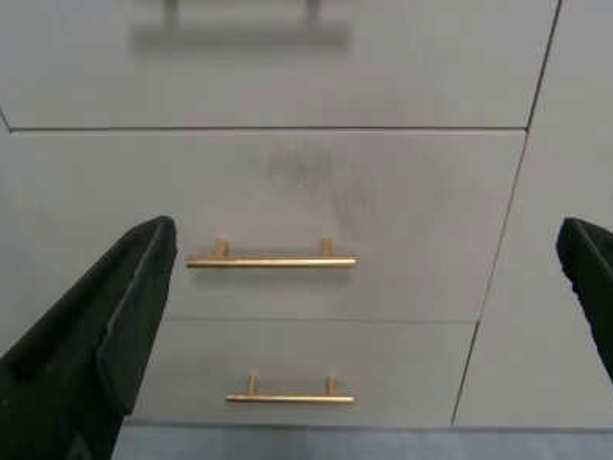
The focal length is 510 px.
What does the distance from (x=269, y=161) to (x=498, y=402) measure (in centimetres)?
47.8

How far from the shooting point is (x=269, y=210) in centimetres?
44.6

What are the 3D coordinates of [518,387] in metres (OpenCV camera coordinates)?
(0.273, 0.203, 0.634)

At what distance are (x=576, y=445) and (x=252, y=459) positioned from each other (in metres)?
0.481

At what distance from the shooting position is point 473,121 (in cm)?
38.1

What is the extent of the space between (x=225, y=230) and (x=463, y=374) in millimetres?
357

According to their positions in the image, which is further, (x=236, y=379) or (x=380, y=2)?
(x=236, y=379)

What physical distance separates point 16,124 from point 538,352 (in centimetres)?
57.4

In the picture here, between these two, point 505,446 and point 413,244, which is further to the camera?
point 505,446

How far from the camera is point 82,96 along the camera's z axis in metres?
0.380

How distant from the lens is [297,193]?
16.97 inches

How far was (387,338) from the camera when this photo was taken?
56.7 centimetres

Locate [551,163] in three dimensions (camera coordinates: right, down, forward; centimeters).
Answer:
(19.9, -5.4, 40.3)

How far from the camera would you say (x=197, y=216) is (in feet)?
1.482

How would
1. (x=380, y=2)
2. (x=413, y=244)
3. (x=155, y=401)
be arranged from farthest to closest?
(x=155, y=401), (x=413, y=244), (x=380, y=2)

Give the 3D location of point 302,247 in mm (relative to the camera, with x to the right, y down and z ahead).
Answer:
(-4, 17, 475)

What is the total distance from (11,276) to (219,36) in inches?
13.59

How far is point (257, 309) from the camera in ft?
1.758

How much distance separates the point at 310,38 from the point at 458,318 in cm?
33.8

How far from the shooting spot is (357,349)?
1.912 feet

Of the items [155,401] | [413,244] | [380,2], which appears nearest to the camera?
[380,2]

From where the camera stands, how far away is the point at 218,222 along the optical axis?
0.457 m

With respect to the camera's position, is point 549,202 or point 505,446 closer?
point 549,202
